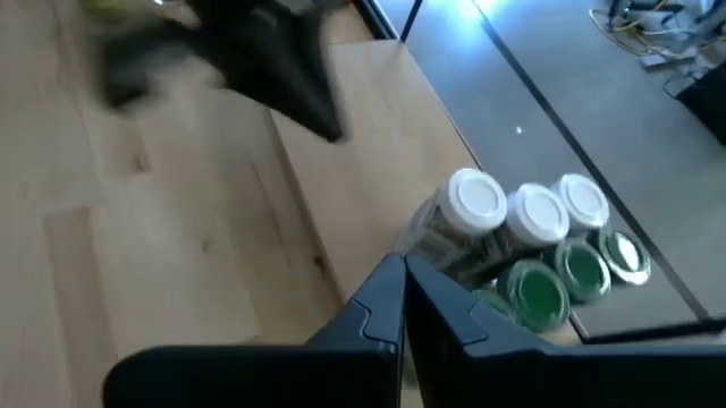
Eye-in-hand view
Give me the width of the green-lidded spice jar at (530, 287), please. about 44 mm
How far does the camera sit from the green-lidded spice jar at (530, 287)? about 226 mm
